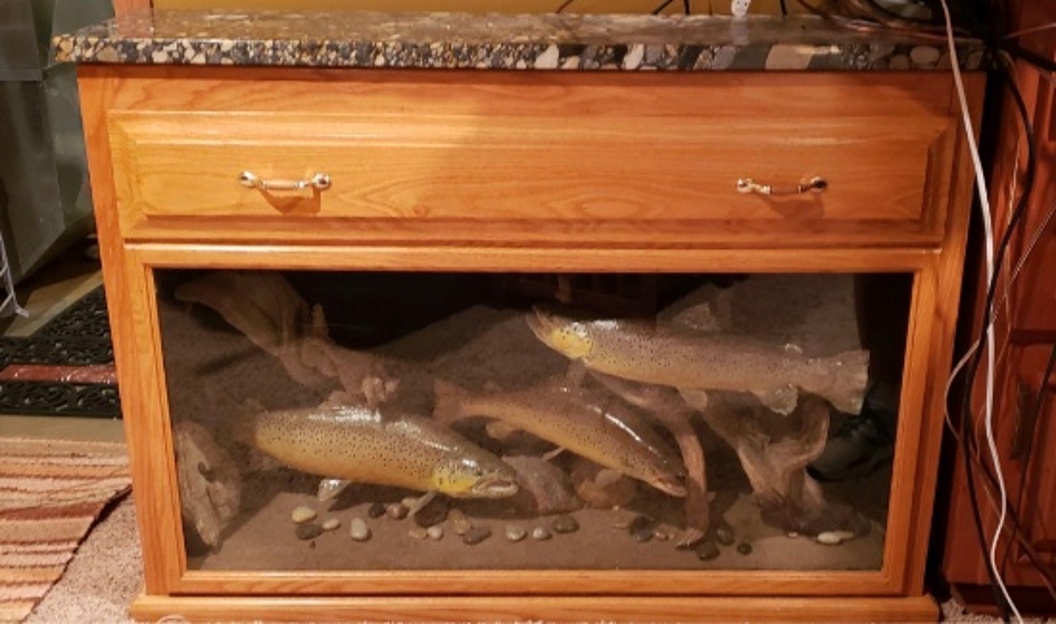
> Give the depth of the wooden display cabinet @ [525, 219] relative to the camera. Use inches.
76.7
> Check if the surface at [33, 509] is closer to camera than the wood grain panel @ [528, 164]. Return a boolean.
false
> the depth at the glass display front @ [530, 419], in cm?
211.6
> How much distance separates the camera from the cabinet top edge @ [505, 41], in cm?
188.4
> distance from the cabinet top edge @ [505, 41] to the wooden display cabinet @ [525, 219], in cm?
21.6
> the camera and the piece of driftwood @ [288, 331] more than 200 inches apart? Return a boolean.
false
